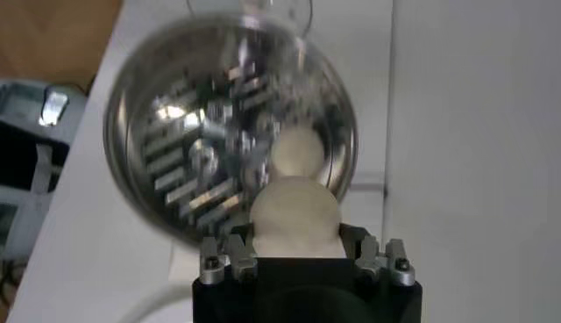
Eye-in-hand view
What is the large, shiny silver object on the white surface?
A metal bowl
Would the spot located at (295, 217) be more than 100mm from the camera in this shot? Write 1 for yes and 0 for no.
1
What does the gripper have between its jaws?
A pale, rounded object
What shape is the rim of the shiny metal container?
Round
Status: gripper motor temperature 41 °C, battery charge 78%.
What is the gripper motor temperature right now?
The gripper motor temperature is 41 °C.
